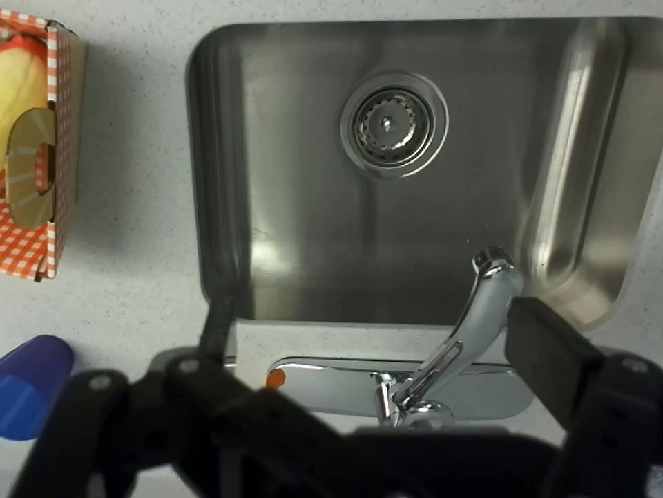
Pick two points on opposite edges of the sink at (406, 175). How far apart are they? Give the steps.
True size ~ 39.3 cm
Endpoints: (193, 179), (657, 172)
Apparent size = sqrt((657 - 193)**2 + (179 - 172)**2) = 464 px
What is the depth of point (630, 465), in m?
0.08
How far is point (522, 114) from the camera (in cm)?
54.2
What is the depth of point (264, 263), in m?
0.63
